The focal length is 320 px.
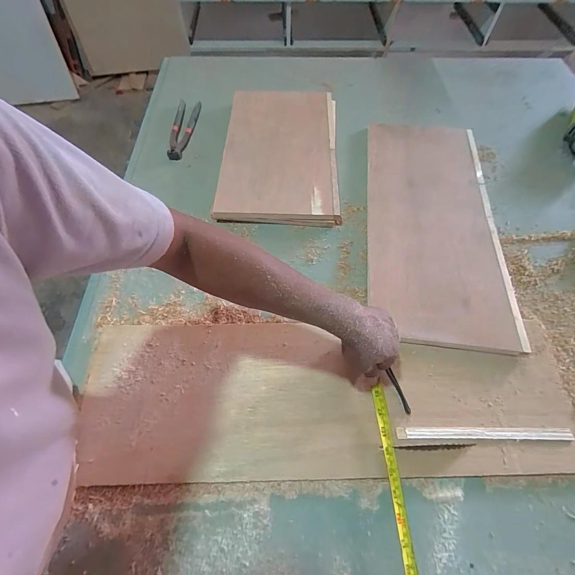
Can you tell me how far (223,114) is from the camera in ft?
2.741

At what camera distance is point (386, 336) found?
0.417 meters

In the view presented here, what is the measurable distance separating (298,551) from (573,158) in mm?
1066

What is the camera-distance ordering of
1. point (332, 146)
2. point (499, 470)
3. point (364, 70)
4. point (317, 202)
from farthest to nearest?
point (364, 70) > point (332, 146) > point (317, 202) > point (499, 470)

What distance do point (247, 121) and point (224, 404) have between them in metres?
0.658

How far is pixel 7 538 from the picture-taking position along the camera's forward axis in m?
0.246

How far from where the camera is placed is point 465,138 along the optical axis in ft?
2.583

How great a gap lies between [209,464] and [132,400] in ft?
0.497

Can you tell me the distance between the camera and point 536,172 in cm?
79.4

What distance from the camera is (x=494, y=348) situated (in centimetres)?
51.4

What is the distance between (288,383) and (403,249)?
33.1cm

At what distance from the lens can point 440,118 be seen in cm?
95.0

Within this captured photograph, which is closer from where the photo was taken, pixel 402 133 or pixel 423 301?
pixel 423 301

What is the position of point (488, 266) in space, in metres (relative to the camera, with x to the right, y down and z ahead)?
(0.381, -0.040, 0.600)

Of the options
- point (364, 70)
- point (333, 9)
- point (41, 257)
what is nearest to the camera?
point (41, 257)

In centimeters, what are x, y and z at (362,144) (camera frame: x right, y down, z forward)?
(18.4, -35.0, 77.4)

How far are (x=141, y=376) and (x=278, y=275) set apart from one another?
293 mm

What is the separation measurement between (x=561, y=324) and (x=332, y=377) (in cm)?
43.5

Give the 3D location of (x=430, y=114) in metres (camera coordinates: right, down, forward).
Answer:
(0.434, -0.524, 0.960)

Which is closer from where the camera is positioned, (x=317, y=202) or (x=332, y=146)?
(x=317, y=202)

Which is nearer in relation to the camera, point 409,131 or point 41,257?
point 41,257

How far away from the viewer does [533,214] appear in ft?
2.306

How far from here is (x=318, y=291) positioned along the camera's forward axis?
0.382m
